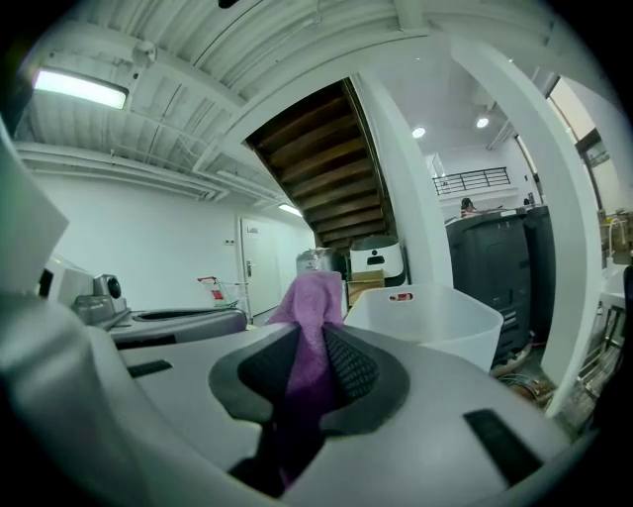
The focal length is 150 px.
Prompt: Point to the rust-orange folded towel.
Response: I can't spot any rust-orange folded towel.

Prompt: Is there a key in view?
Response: no

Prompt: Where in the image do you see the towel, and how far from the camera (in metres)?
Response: column 311, row 296, 0.12 m

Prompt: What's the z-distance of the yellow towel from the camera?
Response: The camera can't see the yellow towel from here.

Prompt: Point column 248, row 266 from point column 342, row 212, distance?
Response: around 2.06 m

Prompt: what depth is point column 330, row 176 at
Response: around 1.83 m

